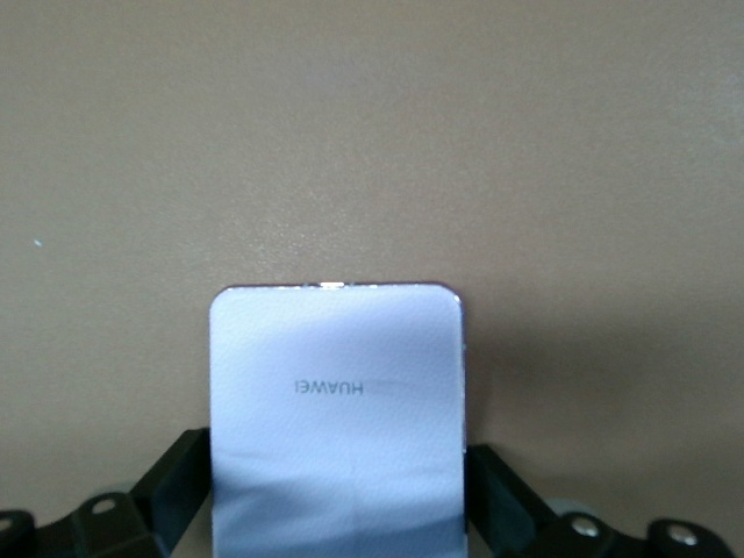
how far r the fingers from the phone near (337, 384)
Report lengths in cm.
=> 4
